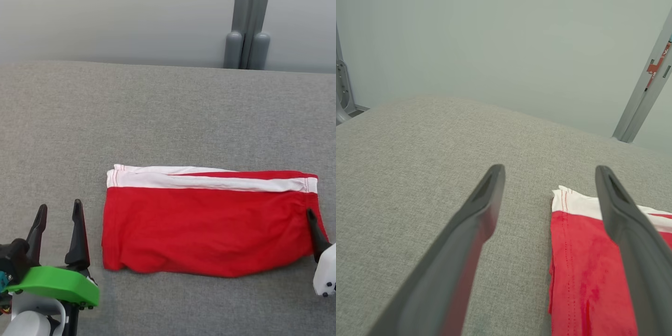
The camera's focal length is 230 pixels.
**Estimate the camera's range to pixel column 580, row 25.**
Estimated at 57.4 cm.

**Which is nearer to the camera, would you say: pixel column 490, row 138 or pixel column 580, row 103?**
I'd say pixel column 490, row 138.

**From the camera, how far is pixel column 367, row 271?**
About 19.5 cm.

**pixel column 615, row 199 further than 4 cm from cam
Return a boolean.**
True

